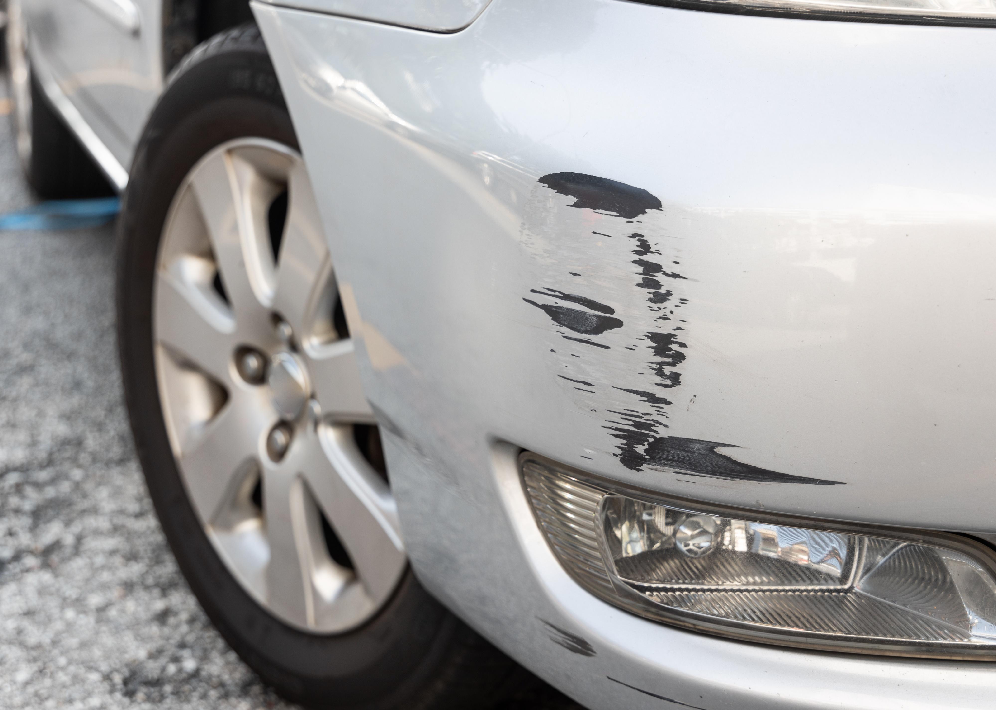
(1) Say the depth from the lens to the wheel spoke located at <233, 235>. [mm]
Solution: roughly 1202 mm
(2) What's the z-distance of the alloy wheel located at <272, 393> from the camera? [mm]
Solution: roughly 1172 mm
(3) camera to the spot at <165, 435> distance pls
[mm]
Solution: roughly 1324 mm
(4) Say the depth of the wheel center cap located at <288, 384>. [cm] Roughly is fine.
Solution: roughly 115 cm
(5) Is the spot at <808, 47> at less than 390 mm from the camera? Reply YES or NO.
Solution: NO
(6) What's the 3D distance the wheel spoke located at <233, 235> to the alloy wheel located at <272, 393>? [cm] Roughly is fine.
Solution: roughly 14 cm
